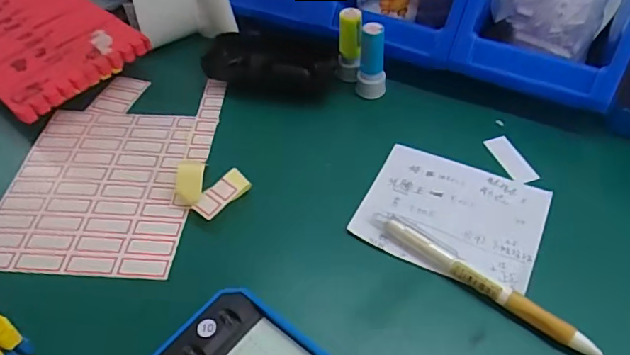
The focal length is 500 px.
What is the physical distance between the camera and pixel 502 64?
0.392 metres

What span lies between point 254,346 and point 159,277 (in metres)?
0.079

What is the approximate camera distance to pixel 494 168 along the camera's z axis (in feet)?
1.180

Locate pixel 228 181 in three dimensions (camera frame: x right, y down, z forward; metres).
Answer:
(-0.059, 0.002, 0.344)

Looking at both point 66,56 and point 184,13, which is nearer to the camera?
point 66,56

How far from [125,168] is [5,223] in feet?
0.278

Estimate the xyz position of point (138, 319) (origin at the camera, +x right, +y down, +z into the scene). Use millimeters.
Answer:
(-105, 84, 298)

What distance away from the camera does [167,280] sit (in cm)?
31.1

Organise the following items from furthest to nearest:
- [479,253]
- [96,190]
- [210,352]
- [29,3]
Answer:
1. [29,3]
2. [96,190]
3. [479,253]
4. [210,352]

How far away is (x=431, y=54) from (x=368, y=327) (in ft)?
0.767

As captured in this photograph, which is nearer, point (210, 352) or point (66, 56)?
point (210, 352)

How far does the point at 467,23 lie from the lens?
1.277ft

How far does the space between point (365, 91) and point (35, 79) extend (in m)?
0.262

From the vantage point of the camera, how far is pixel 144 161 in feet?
1.237

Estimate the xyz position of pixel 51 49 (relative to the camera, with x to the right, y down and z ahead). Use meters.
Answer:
(-0.215, -0.105, 0.414)

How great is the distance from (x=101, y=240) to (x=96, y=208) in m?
0.029

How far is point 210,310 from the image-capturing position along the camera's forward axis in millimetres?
281

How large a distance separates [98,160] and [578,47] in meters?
0.386

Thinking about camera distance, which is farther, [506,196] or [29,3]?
[29,3]

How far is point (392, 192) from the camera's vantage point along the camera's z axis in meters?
0.349

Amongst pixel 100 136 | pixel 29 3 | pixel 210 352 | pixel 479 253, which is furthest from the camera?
pixel 29 3

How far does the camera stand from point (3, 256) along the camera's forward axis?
0.325m

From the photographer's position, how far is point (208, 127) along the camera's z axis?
15.82 inches
